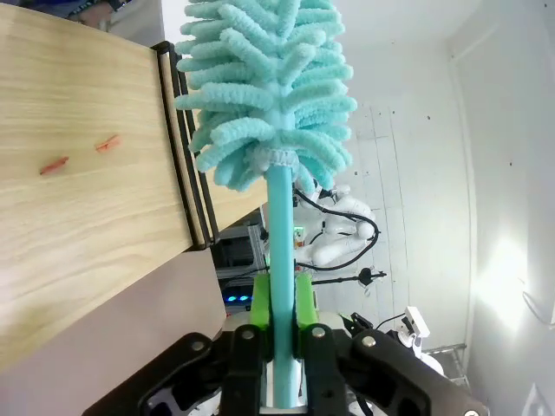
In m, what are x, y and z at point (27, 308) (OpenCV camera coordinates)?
(-0.129, 0.049, 0.120)

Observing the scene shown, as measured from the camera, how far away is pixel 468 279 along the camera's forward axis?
3135 millimetres

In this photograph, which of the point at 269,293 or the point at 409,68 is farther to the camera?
the point at 409,68

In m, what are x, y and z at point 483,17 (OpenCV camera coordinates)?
(1.588, -1.510, 1.722)

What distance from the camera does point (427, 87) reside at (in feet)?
9.25

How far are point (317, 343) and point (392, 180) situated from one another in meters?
3.32

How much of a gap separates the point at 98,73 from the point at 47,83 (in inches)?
1.99

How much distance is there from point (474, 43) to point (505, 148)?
3.059ft

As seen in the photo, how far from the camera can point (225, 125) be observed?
4.09 inches

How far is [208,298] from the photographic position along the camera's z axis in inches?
37.47

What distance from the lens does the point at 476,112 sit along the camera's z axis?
2.44 metres

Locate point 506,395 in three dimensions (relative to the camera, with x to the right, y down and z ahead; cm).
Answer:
(223.5, 178.6, 210.6)

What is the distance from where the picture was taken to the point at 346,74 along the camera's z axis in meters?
0.12

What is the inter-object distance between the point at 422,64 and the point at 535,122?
5.047 ft

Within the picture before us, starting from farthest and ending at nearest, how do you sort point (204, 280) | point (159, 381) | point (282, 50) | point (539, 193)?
point (539, 193), point (204, 280), point (282, 50), point (159, 381)

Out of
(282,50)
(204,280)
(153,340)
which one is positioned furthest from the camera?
(204,280)

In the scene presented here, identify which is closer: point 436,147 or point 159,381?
point 159,381

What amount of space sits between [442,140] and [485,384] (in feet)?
9.28

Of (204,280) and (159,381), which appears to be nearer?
(159,381)

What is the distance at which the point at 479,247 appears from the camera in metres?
2.90

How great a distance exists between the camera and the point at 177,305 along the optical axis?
0.78 metres

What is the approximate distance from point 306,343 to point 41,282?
140mm

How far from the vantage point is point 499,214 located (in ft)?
7.72
